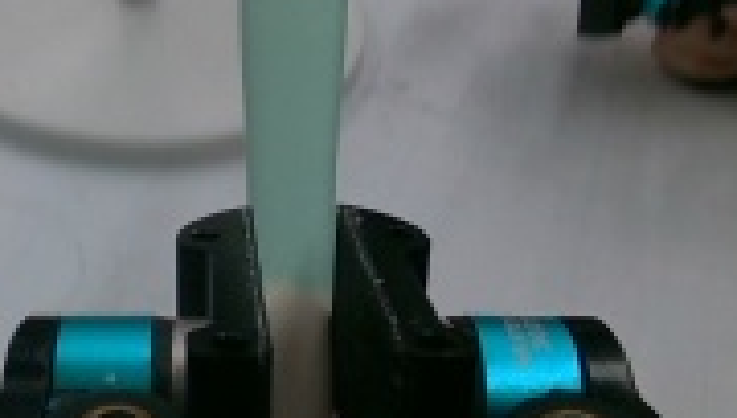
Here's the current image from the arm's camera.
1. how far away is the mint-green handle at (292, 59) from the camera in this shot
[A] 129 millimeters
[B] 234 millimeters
[A] 129 millimeters
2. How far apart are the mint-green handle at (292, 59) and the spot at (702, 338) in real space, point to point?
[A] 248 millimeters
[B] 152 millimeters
[A] 248 millimeters
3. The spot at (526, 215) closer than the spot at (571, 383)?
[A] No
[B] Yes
[A] No
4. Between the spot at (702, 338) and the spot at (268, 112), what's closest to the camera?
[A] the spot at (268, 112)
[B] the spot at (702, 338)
[A] the spot at (268, 112)
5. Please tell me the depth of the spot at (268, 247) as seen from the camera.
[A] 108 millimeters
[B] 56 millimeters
[A] 108 millimeters
